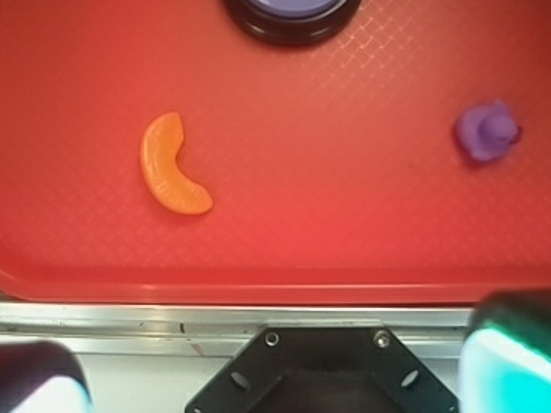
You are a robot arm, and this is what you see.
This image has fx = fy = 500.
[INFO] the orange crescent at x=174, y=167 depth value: 11in
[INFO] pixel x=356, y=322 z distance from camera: 11in
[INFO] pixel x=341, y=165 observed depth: 12in
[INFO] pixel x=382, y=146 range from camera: 12in
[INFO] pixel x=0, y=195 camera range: 12in
